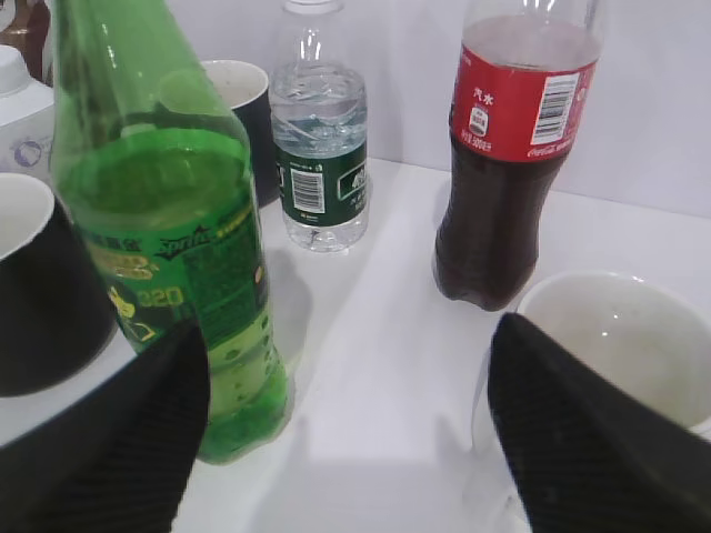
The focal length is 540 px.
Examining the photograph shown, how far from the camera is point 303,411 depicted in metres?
0.264

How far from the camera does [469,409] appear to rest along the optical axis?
0.263 meters

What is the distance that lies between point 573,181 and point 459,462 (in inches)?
8.65

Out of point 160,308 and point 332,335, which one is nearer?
point 160,308

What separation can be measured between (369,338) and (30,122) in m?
0.226

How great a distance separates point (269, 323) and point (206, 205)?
7.5 cm

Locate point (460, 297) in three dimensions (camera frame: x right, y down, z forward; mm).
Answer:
(58, 29, 310)

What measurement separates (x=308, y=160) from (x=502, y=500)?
0.626 feet

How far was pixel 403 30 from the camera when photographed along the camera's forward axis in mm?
356

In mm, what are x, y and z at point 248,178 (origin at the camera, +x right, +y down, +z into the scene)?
(-34, -21, 171)

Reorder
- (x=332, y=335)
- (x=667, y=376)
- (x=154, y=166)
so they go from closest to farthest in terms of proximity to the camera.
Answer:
1. (x=154, y=166)
2. (x=667, y=376)
3. (x=332, y=335)

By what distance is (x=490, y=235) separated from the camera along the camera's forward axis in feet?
0.918

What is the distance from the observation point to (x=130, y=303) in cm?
17.2

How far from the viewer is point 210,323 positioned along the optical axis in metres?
0.184

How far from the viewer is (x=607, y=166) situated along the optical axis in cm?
36.2

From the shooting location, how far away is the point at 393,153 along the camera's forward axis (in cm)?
41.6

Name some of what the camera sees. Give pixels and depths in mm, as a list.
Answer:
- white mug (622,332): 230 mm
